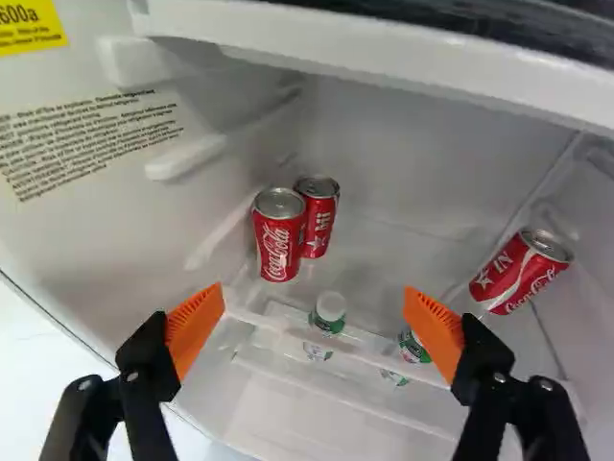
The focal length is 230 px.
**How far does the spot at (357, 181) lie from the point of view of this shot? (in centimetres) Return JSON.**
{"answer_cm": 40.7}

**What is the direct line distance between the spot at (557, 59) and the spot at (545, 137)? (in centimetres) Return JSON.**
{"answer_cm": 31.8}

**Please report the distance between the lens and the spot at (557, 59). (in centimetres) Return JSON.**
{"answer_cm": 7.4}

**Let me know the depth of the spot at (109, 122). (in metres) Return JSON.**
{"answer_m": 0.108}

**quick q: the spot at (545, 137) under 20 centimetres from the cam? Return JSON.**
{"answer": false}

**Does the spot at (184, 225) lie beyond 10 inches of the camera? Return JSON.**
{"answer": false}

